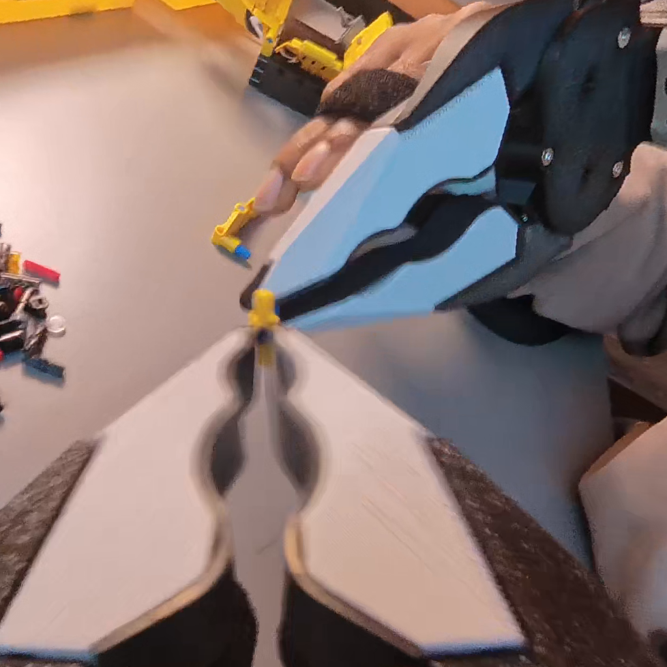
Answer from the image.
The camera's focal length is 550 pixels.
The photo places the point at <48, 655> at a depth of 5.6cm.
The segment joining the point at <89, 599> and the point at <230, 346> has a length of 6.7cm.
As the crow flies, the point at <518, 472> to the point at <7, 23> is 41.0cm.
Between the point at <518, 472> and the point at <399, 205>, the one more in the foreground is the point at <399, 205>.
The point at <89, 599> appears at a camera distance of 6.2cm.
